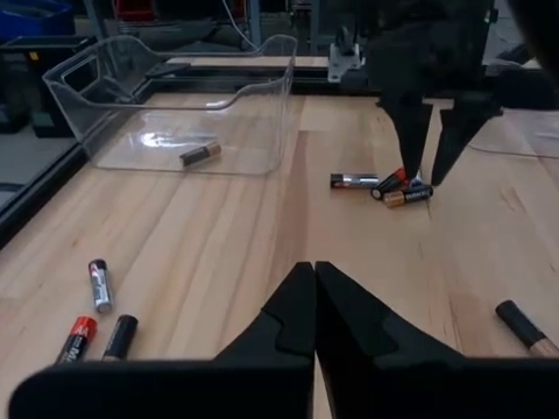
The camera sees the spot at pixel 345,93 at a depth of 57.2 cm.
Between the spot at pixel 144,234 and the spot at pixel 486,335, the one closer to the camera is the spot at pixel 486,335.
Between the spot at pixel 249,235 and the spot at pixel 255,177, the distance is 9.3 cm.
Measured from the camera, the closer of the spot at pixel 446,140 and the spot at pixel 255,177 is the spot at pixel 446,140.
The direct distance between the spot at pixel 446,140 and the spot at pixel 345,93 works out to 28.8 cm.
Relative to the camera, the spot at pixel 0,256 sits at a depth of 32.8 cm.
